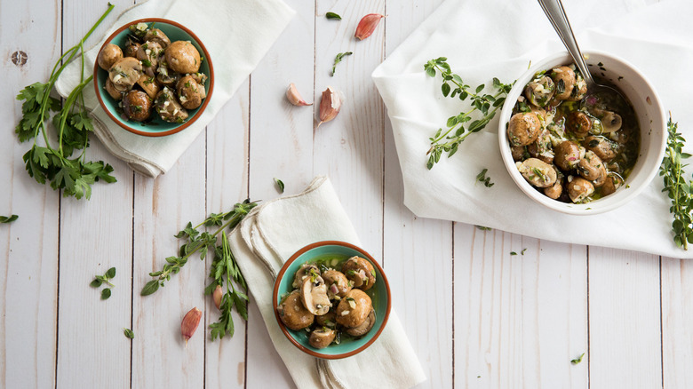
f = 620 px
The physical width of the teal ceramic bowl seen at <157, 121> comes out to 0.10 m.
From the viewpoint of this photo, the bowl of marinated mushrooms seen at <582, 133> is 0.52 m away.
For the bowl of marinated mushrooms seen at <582, 133>, the width is 0.14 m.
